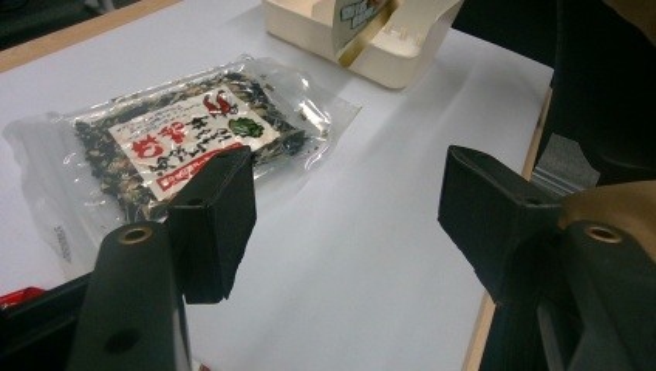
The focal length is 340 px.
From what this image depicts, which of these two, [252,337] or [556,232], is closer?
[556,232]

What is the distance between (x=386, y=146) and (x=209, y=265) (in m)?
0.292

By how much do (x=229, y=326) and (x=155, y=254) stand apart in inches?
6.98

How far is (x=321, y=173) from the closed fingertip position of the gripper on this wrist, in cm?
20.8

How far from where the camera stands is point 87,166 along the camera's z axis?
271 millimetres

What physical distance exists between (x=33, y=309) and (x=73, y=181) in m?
0.248

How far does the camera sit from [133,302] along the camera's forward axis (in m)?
0.056

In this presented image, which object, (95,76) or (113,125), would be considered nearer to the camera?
(113,125)

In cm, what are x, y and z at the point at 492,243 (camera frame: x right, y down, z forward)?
(4.1, 1.4, 8.4)

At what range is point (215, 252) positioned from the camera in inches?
3.04

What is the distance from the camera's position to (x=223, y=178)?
8.6cm

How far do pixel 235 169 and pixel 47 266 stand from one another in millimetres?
226

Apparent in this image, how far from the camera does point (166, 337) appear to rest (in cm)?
5.0

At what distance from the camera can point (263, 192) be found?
29.2 centimetres

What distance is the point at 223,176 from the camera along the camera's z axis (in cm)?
8.7

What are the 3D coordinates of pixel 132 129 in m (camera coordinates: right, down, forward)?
(-0.176, -0.051, 0.300)

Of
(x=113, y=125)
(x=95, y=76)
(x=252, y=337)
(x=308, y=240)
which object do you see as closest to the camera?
(x=252, y=337)

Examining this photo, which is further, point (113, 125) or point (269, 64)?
point (269, 64)

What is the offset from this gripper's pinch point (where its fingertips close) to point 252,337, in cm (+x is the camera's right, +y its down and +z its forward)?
(-5.4, 10.5, 11.3)

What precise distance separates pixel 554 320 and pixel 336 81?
378mm

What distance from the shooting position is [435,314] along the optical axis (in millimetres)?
247

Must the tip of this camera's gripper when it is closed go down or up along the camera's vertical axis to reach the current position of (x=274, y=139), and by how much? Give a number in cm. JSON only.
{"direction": "up", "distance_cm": 3.8}

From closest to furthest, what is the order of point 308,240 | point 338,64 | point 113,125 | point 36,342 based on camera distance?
point 36,342 → point 308,240 → point 113,125 → point 338,64

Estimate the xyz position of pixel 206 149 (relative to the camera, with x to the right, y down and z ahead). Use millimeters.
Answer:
(-106, -32, 294)

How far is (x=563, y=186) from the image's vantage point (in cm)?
131.1

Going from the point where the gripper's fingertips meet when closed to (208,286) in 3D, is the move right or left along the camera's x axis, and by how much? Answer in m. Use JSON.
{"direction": "left", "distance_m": 0.033}

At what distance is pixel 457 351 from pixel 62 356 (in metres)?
0.236
